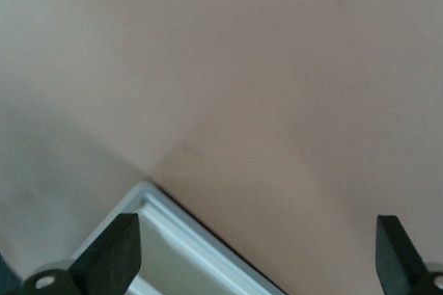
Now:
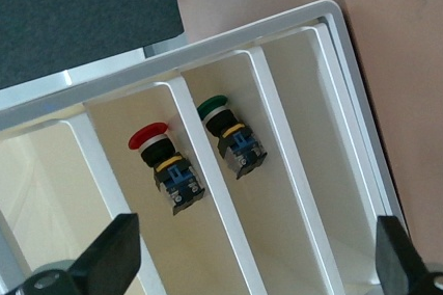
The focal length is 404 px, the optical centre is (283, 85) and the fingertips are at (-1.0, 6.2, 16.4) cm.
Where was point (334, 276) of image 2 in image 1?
out of view
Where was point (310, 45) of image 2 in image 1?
[148, 225]
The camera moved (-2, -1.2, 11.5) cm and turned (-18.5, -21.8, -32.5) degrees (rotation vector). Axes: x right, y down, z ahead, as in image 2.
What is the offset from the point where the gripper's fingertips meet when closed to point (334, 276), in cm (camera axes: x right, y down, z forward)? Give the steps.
In image 1: out of view, so can't triangulate
Estimated depth ≈ 34.7 cm
Right of the camera ≈ 4.4 cm
Down from the camera ≈ 16.6 cm
From the fingertips = (right, down, depth) - fingertips = (4.4, 16.6, 34.7) - (-1.0, 6.2, 16.4) = (5.4, 10.4, 18.3) cm
Would the fingertips close on that exact spot? no
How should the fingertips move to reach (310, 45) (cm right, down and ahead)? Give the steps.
In image 1: (148, 225)
Lens distortion: small, but the parallax is too slight for a reliable depth
Estimated depth ≈ 36.4 cm
Right of the camera = (x - centre x) * depth / focal length = (310 - 283) * 36.4 / 404 = 2.4 cm
Down from the camera = (y - centre y) * depth / focal length = (45 - 85) * 36.4 / 404 = -3.6 cm
From the fingertips = (right, down, depth) - fingertips = (2.4, -3.6, 36.4) - (-1.0, 6.2, 16.4) = (3.4, -9.8, 20.0) cm
Would the fingertips close on that exact spot? no
